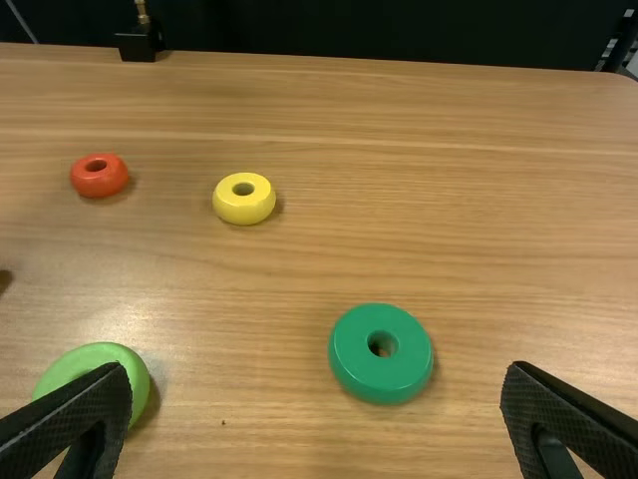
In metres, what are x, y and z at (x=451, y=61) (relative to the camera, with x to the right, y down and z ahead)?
(0.225, -0.293, 0.625)

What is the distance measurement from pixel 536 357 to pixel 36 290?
1.042 feet

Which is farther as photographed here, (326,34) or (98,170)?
(326,34)

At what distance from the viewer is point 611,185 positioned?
358 millimetres

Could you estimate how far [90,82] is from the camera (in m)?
0.469

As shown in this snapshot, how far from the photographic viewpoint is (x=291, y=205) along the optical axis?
0.320 metres

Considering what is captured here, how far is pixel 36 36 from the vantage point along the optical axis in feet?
1.832

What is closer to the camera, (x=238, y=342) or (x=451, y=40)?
(x=238, y=342)

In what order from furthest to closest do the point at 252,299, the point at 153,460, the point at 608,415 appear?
the point at 252,299, the point at 153,460, the point at 608,415

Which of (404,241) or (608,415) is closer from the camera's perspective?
(608,415)

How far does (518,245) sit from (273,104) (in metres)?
0.299

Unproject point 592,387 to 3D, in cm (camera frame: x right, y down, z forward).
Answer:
(15.9, 8.3, 21.7)

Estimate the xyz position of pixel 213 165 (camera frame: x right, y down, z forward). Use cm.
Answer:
(-9.1, -7.0, 35.6)

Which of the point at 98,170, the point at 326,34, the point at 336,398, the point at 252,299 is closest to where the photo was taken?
the point at 336,398

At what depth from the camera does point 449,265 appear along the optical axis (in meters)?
0.279

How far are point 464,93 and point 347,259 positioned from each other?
1.080 ft

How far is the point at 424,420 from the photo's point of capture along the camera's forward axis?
0.202 meters

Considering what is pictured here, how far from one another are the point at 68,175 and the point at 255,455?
0.953 ft

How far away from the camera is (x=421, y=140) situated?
401 mm

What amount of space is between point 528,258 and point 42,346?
0.328 metres

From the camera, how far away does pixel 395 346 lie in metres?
0.212

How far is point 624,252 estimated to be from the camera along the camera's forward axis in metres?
0.295

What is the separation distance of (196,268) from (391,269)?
0.446ft
